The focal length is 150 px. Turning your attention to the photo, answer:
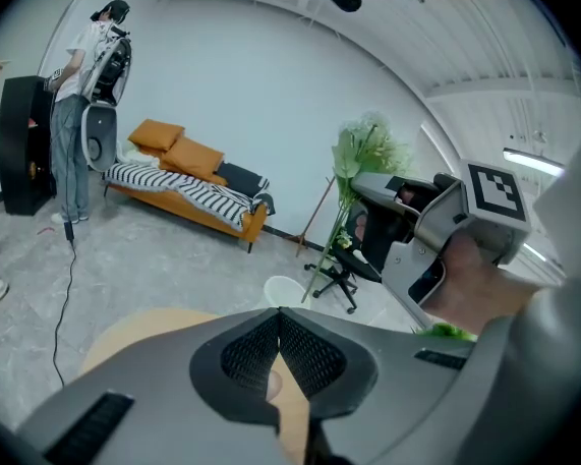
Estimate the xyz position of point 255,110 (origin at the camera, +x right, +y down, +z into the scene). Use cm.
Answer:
(-35.7, -133.3, 137.9)

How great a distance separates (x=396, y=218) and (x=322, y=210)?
6.229 feet

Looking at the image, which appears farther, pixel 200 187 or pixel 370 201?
pixel 200 187

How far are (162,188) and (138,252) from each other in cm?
54.3

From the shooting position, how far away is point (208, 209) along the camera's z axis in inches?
43.50

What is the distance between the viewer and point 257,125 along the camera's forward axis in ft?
4.79

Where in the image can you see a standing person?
(77,112)

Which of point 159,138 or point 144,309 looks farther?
point 159,138

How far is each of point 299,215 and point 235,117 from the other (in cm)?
140.6

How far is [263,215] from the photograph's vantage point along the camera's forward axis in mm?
1230

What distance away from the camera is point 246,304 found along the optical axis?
94.6 cm

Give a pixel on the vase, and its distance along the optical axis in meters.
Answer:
(282, 292), 0.238 meters

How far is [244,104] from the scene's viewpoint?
4.347ft

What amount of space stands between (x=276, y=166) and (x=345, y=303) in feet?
5.51

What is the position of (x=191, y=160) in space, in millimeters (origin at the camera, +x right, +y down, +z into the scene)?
(-975, -725, 1270)

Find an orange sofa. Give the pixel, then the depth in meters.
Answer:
(180,206), 1.072 meters

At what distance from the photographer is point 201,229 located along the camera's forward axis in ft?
4.53

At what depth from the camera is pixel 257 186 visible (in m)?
1.67

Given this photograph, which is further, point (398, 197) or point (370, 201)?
point (370, 201)

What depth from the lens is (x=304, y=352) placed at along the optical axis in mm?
79
